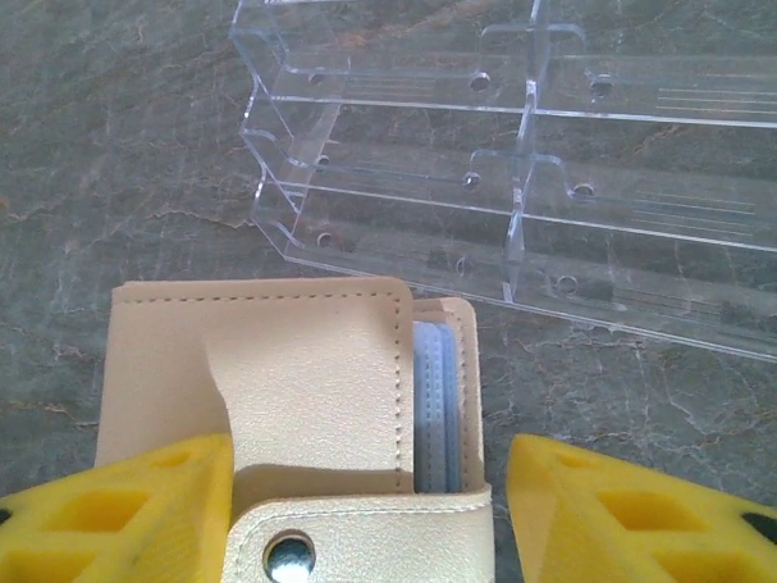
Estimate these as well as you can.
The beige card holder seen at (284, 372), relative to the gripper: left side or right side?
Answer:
left
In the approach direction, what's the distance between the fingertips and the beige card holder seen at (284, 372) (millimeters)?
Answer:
7 mm
